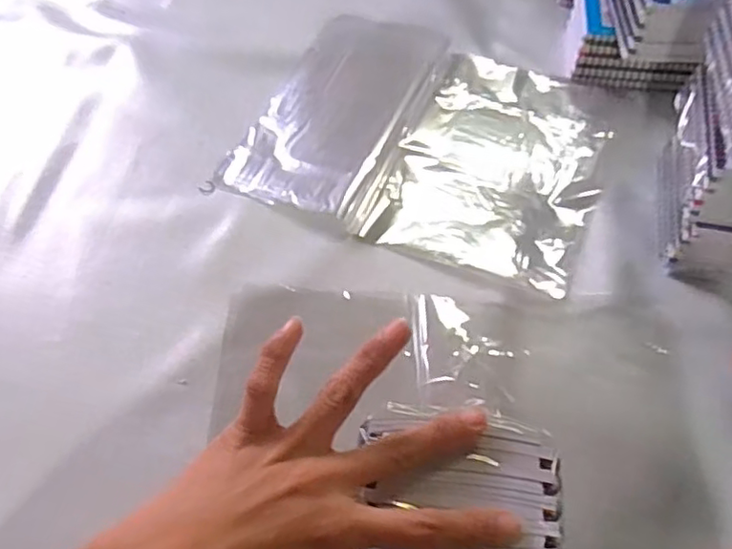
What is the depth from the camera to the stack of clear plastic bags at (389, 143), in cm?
55.7
